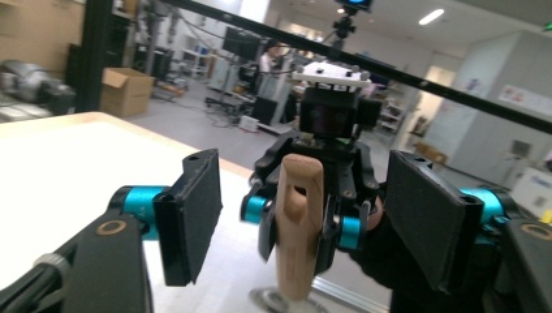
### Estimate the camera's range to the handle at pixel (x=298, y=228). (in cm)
About 13.0 centimetres

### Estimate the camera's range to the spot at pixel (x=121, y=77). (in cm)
About 227.7 centimetres

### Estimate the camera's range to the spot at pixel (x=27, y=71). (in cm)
About 192.0 centimetres

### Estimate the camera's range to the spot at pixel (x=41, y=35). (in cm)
About 235.8 centimetres

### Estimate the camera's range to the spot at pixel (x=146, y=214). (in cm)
About 7.7 centimetres

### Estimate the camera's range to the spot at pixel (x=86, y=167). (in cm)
About 44.5 centimetres

